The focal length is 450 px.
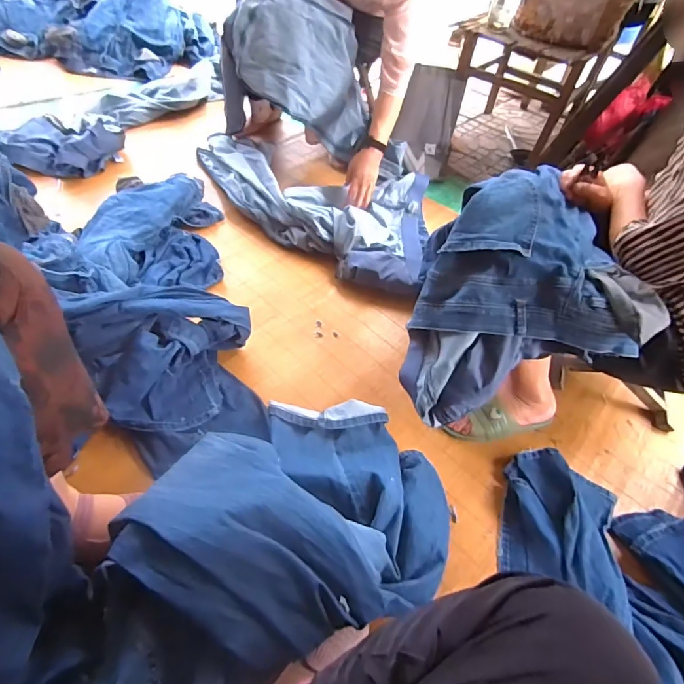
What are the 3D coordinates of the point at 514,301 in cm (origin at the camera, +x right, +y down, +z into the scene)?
(26.5, -6.6, 70.3)

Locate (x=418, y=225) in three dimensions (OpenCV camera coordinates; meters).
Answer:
(0.216, -0.336, 1.269)

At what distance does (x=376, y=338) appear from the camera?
1014 mm

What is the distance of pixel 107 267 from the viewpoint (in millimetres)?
926

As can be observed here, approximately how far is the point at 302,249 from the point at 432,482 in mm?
658

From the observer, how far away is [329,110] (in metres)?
1.262

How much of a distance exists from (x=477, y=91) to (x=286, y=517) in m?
2.111

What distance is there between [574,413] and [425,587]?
1.667ft

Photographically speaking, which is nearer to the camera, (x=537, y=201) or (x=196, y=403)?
(x=537, y=201)

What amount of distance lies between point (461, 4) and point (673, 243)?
3.759 feet

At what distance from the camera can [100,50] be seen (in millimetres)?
1667

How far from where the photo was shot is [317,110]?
1.236 m

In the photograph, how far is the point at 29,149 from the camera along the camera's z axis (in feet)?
3.905

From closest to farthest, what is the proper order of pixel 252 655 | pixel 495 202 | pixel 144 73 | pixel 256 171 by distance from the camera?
pixel 252 655, pixel 495 202, pixel 256 171, pixel 144 73

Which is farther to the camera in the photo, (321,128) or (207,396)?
(321,128)

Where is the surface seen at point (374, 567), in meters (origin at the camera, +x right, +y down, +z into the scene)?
(0.040, 0.290, 0.618)

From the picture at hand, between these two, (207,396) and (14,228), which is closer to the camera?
(14,228)

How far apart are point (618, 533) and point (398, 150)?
1.109 m

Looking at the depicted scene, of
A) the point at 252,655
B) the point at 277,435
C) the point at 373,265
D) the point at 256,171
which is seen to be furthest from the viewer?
the point at 256,171

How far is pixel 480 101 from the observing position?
1.959 m

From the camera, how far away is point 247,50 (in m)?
1.160

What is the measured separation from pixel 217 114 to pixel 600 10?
125.6 centimetres

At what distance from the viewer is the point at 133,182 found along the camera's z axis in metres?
1.114
